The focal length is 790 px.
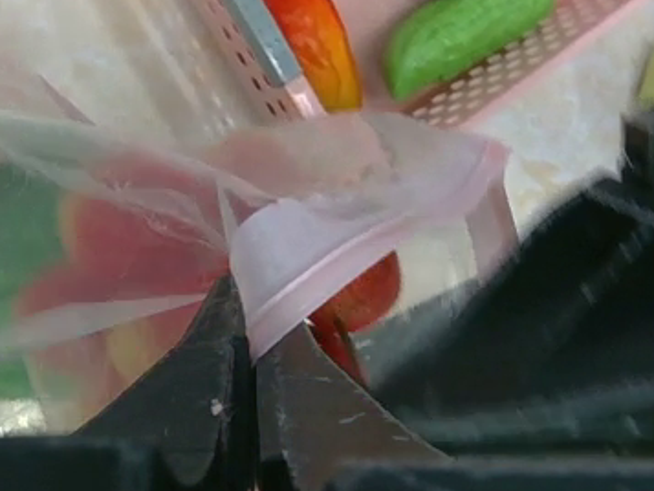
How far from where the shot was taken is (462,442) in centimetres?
17.5

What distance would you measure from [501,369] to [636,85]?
1.352 feet

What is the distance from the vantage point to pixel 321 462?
0.074 m

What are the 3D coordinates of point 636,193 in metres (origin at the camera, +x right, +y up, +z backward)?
(0.073, 0.013, -0.196)

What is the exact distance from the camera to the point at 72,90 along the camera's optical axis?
0.376m

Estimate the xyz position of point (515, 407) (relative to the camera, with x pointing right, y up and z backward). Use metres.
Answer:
(0.039, -0.034, -0.173)

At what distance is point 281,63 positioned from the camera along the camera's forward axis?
336 mm

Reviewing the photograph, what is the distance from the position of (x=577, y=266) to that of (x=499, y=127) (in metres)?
0.306

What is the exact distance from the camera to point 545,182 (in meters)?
0.502

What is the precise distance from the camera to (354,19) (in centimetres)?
43.9

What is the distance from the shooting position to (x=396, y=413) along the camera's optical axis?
0.179m

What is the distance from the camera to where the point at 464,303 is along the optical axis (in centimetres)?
19.8

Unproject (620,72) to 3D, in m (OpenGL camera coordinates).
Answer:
(0.189, 0.113, -0.528)

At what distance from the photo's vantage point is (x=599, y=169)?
0.521 meters
